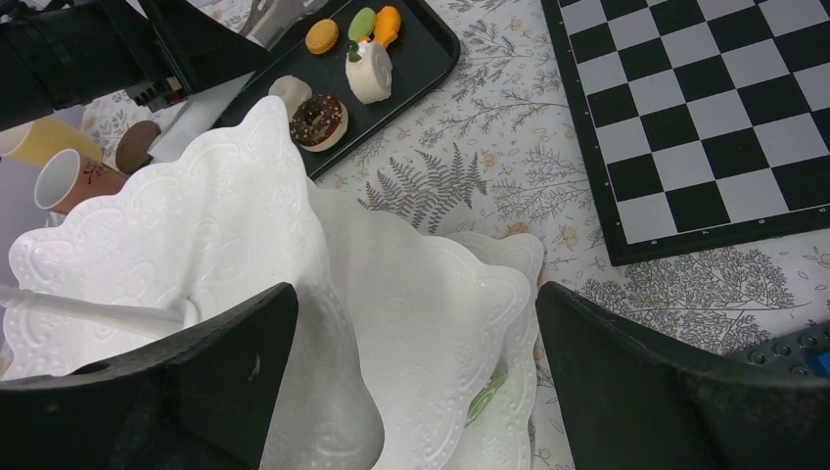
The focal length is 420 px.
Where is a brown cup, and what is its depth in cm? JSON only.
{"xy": [76, 178], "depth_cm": 49.9}
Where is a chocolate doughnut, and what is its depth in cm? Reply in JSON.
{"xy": [321, 115], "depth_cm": 48.4}
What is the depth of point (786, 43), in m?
0.329
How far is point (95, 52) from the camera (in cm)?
28.2
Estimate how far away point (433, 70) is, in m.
0.477
